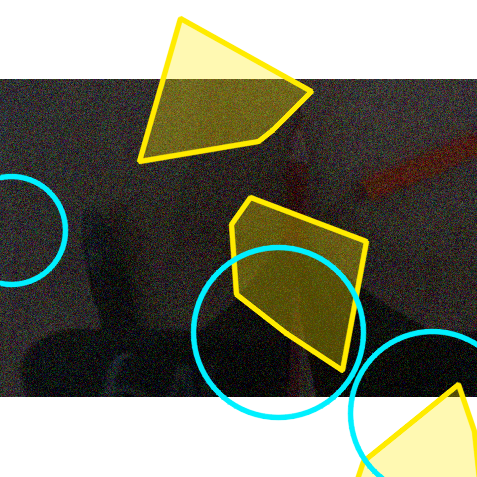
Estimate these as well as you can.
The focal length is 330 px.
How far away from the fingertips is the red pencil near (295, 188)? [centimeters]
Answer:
Approximately 2.9 centimetres
